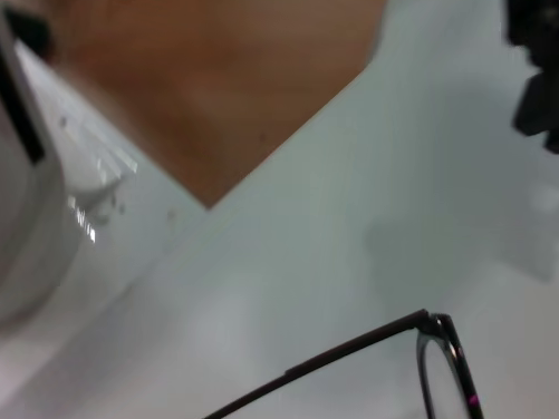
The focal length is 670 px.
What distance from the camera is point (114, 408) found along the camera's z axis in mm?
268

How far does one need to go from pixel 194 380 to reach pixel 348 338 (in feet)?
0.217

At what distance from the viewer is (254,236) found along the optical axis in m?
0.300

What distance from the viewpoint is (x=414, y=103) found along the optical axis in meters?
0.335

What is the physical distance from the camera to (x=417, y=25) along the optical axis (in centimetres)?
35.1

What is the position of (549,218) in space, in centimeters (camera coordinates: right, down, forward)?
(13.1, 0.5, 32.3)

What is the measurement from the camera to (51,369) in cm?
26.9

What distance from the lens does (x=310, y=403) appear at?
0.908 feet

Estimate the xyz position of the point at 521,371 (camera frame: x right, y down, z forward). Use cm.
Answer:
(10.6, 7.1, 29.2)

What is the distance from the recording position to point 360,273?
299 mm

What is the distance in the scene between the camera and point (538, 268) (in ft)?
1.024

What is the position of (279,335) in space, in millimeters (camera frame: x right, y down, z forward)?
(0, 53, 286)

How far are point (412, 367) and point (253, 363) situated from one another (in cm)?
6.7

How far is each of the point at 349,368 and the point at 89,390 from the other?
10.3 cm

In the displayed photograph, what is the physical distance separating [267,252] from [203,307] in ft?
0.119

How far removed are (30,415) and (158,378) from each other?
4.8 cm

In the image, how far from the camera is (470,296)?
302 mm

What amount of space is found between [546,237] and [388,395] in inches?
4.35
